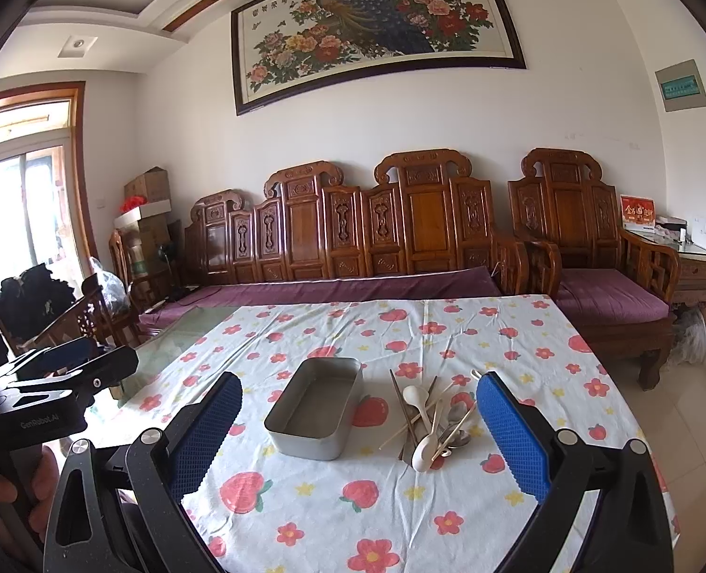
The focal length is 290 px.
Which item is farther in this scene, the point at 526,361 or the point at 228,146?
the point at 228,146

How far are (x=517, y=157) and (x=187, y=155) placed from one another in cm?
222.7

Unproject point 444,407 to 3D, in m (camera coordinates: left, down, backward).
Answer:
(-0.155, 0.205, -0.447)

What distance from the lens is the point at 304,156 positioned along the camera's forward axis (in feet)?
5.24

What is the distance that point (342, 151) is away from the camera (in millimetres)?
1532

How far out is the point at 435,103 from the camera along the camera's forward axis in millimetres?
1299

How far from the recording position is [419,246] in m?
1.47

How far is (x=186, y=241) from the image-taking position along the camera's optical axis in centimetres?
195.8

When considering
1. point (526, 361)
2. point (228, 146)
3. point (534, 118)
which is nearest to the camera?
point (526, 361)

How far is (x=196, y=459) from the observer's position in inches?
2.89

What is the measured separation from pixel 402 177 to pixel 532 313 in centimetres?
103.2

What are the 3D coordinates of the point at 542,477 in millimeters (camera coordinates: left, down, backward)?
(-54, 54, -56)

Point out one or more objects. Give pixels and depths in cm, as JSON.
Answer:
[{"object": "grey metal tray", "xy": [314, 442], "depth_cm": 36.0}]

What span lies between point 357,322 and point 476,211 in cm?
96.0

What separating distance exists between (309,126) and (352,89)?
0.34 m

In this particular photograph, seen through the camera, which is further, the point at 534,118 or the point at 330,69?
the point at 330,69

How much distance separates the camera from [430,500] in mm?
285

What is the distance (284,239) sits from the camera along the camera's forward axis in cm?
170.3
